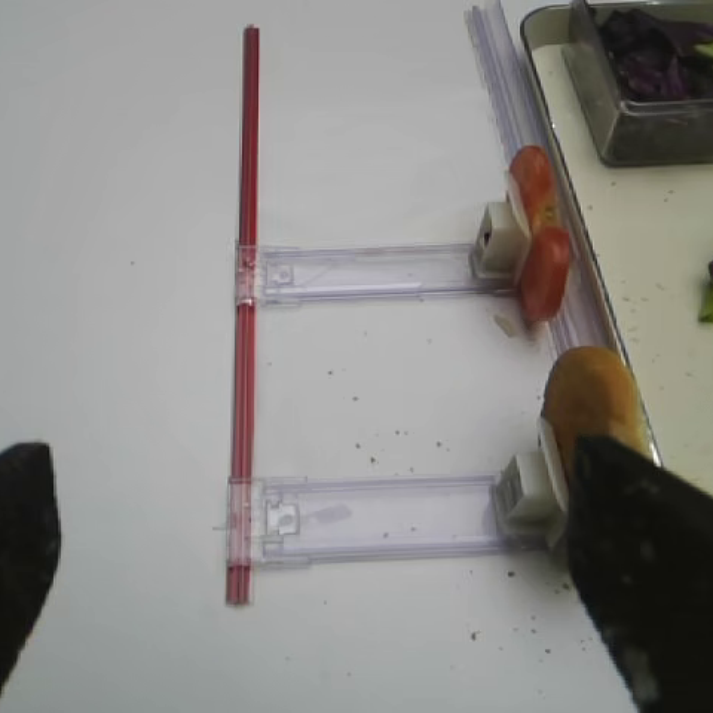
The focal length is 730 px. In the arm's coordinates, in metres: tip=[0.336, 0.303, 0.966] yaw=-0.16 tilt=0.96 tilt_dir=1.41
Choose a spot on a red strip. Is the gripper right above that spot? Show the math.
Red strip: at (242, 430)
Spot straight below the gripper: (304, 676)
Error right in the picture ≈ -0.031 m
Error up in the picture ≈ 0.108 m
Picture right, in the arm's axes = (cos(yaw), sin(yaw)) = (cos(-0.16), sin(-0.16)) = (0.987, -0.159)
Picture up, in the arm's axes = (-sin(yaw), cos(yaw)) = (0.159, 0.987)
Move = error right * picture right + error up * picture up = -0.031 * (0.987, -0.159) + 0.108 * (0.159, 0.987) = (-0.013, 0.112) m
Goal = tip + move = (0.336, 0.303) + (-0.013, 0.112) = (0.323, 0.415) m
Distance to move = sqrt((-0.013)^2 + 0.112^2) = 0.113 m
Lined up (within 0.02 m)? 0.113 >= 0.02, so no
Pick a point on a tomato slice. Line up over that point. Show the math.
Tomato slice: at (542, 278)
Spot straight below the gripper: (304, 676)
Error right in the picture ≈ 0.112 m
Error up in the picture ≈ 0.163 m
Picture right, in the arm's axes = (cos(yaw), sin(yaw)) = (cos(-0.16), sin(-0.16)) = (0.987, -0.159)
Picture up, in the arm's axes = (-sin(yaw), cos(yaw)) = (0.159, 0.987)
Move = error right * picture right + error up * picture up = 0.112 * (0.987, -0.159) + 0.163 * (0.159, 0.987) = (0.136, 0.143) m
Goal = tip + move = (0.336, 0.303) + (0.136, 0.143) = (0.472, 0.446) m
Distance to move = sqrt(0.136^2 + 0.143^2) = 0.197 m
Already lined up (within 0.02 m)? 0.197 >= 0.02, so no
